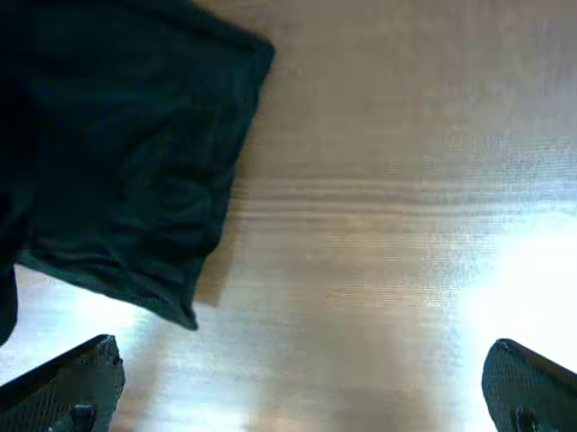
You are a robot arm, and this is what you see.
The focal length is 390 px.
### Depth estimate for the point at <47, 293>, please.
0.455 metres.

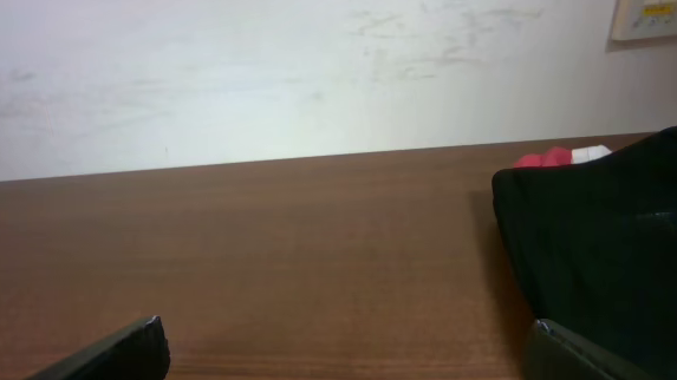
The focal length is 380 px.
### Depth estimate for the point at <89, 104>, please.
0.629 metres.

